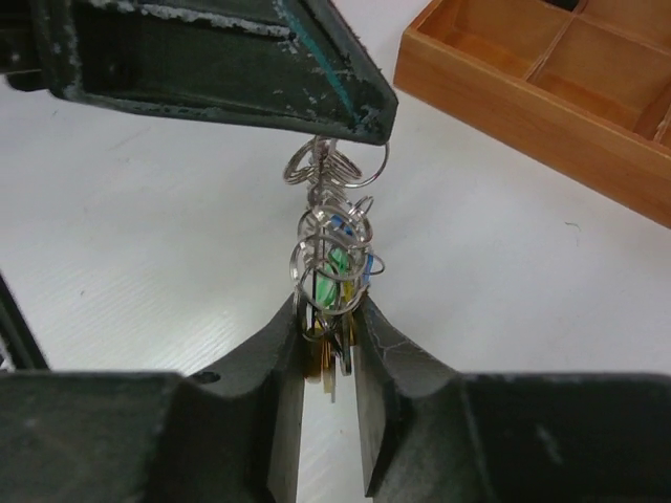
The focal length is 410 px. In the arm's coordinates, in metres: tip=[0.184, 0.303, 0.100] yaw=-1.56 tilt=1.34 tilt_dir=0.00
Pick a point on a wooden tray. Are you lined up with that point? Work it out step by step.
Wooden tray: at (564, 81)
Going straight down, the gripper lands at: (330, 299)
Offset right in the picture ≈ 0.186 m
Offset up in the picture ≈ 0.211 m
Picture right, in the arm's axes = (cos(yaw), sin(yaw)) = (cos(-1.56), sin(-1.56)) = (0.011, -1.000)
Picture up, in the arm's axes = (-sin(yaw), cos(yaw)) = (1.000, 0.011)
Move = offset right × picture right + offset up × picture up = 0.186 × (0.011, -1.000) + 0.211 × (1.000, 0.011) = (0.213, -0.184) m
Target = tip + move = (0.184, 0.303) + (0.213, -0.184) = (0.397, 0.119) m
Length of the move = √(0.213² + (-0.184)²) = 0.281 m
Lined up (within 0.02 m)? 0.281 ≥ 0.02, so no
